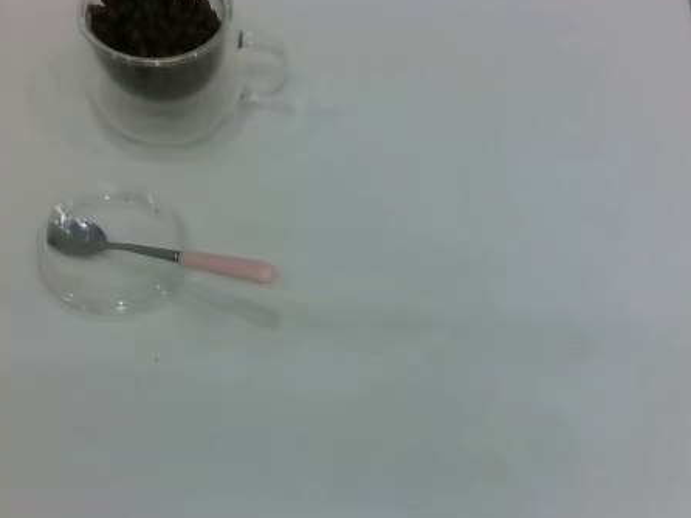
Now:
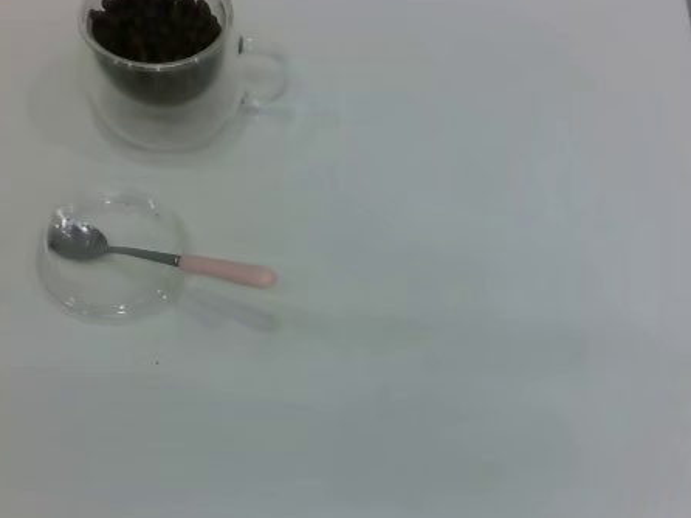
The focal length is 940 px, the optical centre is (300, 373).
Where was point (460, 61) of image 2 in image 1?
[461, 56]
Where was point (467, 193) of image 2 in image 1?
[467, 189]
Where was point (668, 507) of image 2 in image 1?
[669, 505]
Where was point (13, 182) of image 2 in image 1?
[11, 177]
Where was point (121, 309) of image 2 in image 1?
[120, 305]
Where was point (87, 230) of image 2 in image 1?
[86, 226]
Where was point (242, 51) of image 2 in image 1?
[242, 46]
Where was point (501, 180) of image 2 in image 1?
[502, 176]
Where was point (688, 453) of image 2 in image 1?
[689, 451]
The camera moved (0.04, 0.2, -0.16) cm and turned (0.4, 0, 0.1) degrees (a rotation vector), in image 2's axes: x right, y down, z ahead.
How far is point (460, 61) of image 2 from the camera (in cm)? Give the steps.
Match in image 1: (461, 56)
Lens distortion: small
Corrected for the turn = (461, 56) rotated by (-0.4, 0, -0.1) degrees = (460, 63)
Shift in y = 63 - 61 = 2 px, too small to triangulate
Depth by eye ≈ 62.2 cm
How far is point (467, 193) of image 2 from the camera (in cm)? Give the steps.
Match in image 1: (467, 189)
Lens distortion: small
Corrected for the turn = (467, 189) rotated by (-0.4, 0, -0.1) degrees = (466, 196)
Shift in y = 196 - 193 = 3 px, too small to triangulate
Depth by eye ≈ 57.3 cm
